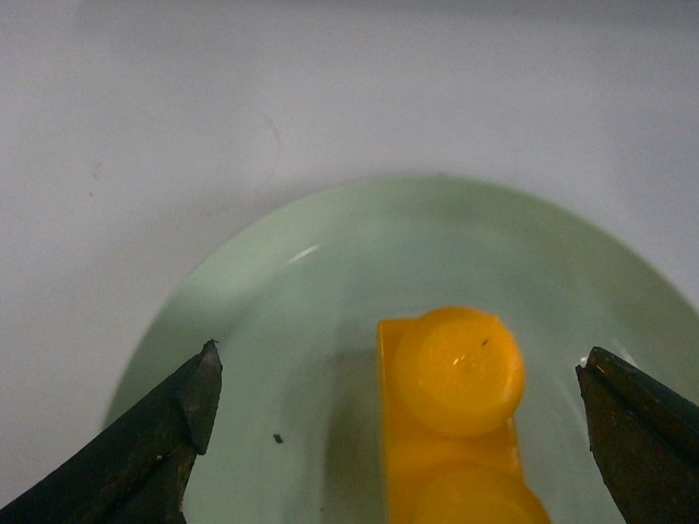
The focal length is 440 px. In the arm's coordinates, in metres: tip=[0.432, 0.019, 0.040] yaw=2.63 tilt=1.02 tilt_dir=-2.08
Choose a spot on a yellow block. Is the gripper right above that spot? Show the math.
Yellow block: at (453, 415)
Spot straight below the gripper: (397, 370)
Gap right in the image: about 0.010 m
Gap up in the image: about -0.012 m
Image right, in the arm's axes = (cos(yaw), sin(yaw)) = (cos(2.63), sin(2.63)) = (-0.872, 0.490)
Image up, in the arm's axes = (-sin(yaw), cos(yaw)) = (-0.490, -0.872)
Move = gap right * image right + gap up * image up = 0.010 * (-0.872, 0.490) + (-0.012) * (-0.490, -0.872) = (-0.003, 0.015) m
Target = tip + move = (0.432, 0.019) + (-0.003, 0.015) = (0.429, 0.034) m
Length of the move = sqrt((-0.003)^2 + 0.015^2) = 0.015 m
Lined up (within 0.02 m)? 0.015 < 0.02, so yes
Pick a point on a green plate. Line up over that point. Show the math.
Green plate: at (274, 317)
Spot straight below the gripper: (397, 370)
Gap right in the image: about -0.036 m
Gap up in the image: about 0.028 m
Image right, in the arm's axes = (cos(yaw), sin(yaw)) = (cos(2.63), sin(2.63)) = (-0.872, 0.490)
Image up, in the arm's axes = (-sin(yaw), cos(yaw)) = (-0.490, -0.872)
Move = gap right * image right + gap up * image up = -0.036 * (-0.872, 0.490) + 0.028 * (-0.490, -0.872) = (0.018, -0.042) m
Target = tip + move = (0.432, 0.019) + (0.018, -0.042) = (0.450, -0.023) m
Length of the move = sqrt(0.018^2 + (-0.042)^2) = 0.046 m
Lined up to begin with (within 0.02 m)? 0.046 >= 0.02, so no
